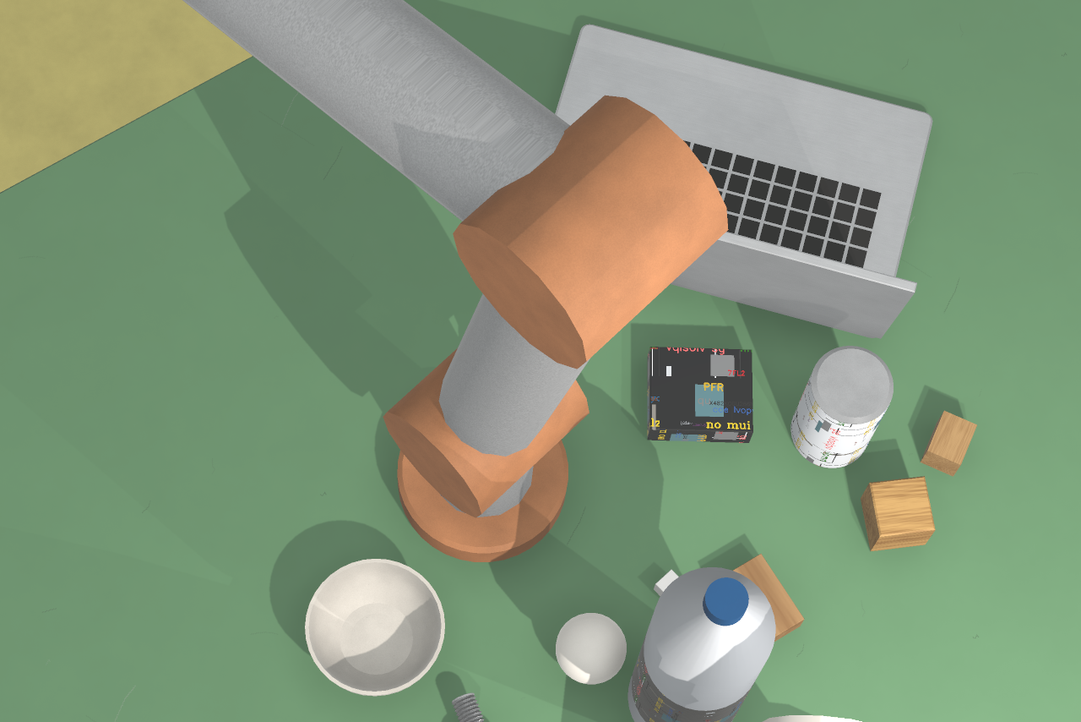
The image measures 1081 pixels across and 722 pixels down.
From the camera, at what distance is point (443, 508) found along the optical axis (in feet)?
6.256

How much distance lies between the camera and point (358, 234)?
2.026 m

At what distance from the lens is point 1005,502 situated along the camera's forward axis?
196.5 centimetres

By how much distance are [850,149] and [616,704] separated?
1.750 ft

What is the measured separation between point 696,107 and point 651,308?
0.623 feet

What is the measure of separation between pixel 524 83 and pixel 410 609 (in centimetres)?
48.9

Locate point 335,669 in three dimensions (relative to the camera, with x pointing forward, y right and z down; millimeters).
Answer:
(1875, -163, 245)

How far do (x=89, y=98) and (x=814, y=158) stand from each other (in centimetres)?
115.6

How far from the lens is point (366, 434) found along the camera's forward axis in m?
1.963

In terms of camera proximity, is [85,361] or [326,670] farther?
[85,361]

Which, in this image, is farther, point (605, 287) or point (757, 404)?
point (757, 404)

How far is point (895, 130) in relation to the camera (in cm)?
206.8

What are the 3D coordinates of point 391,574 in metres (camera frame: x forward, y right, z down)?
(1.892, -0.120, 0.171)

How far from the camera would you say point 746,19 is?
211.5 cm

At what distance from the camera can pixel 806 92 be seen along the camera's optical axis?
2078mm

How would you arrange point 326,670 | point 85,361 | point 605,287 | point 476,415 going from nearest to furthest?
1. point 605,287
2. point 476,415
3. point 326,670
4. point 85,361

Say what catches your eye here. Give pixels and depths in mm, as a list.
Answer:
- can [841,407]: 1859 mm
- bowl [375,626]: 1902 mm

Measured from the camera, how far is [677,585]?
5.502ft
